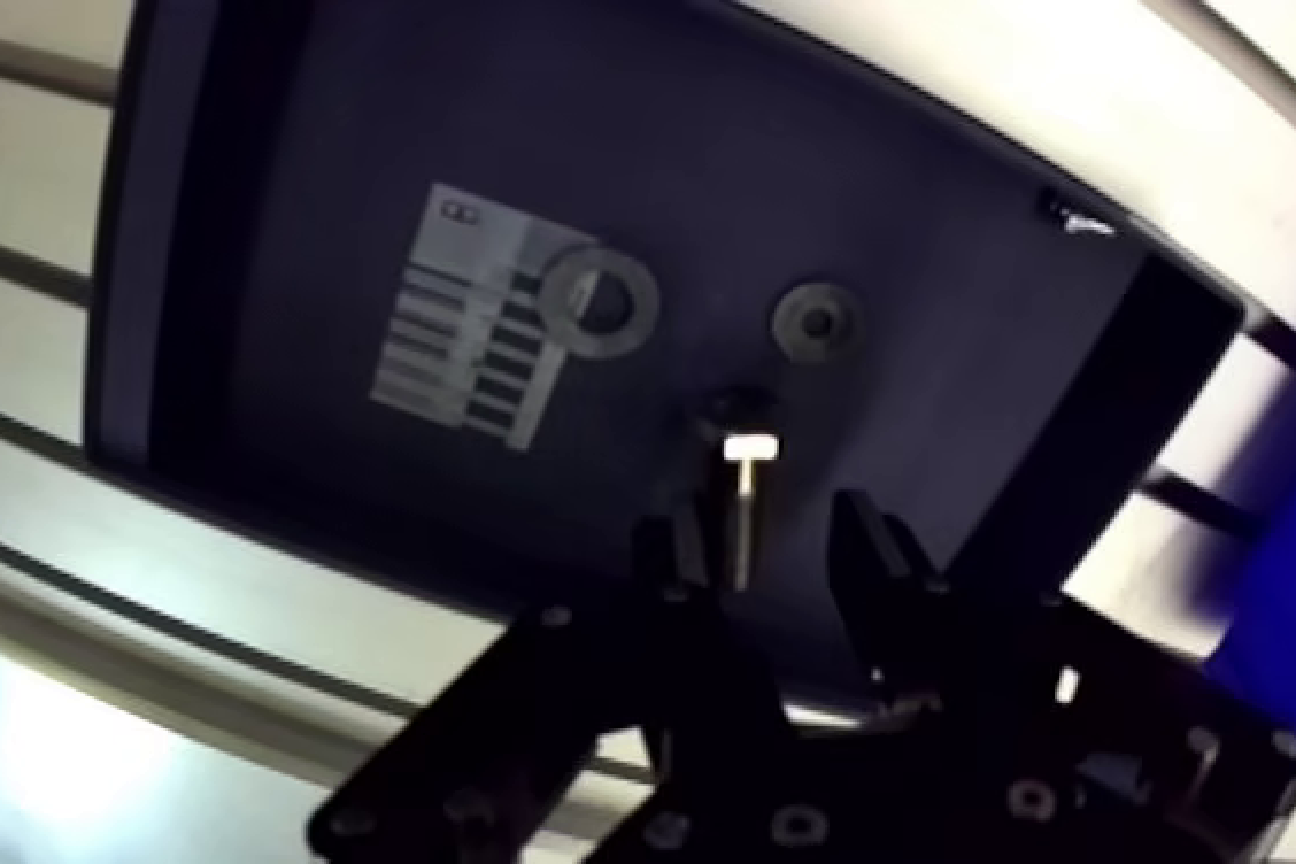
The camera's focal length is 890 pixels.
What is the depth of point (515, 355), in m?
0.177
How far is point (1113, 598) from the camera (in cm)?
21.7
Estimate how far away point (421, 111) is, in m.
0.152
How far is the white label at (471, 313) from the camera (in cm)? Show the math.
Real size ≈ 3.2 cm
Edges: (399, 290), (551, 340)
Apparent size = sqrt((551 - 399)^2 + (340 - 290)^2) = 160 px
Depth = focal length * real size / apparent size = 890 * 3.2 / 160 = 17.8 cm
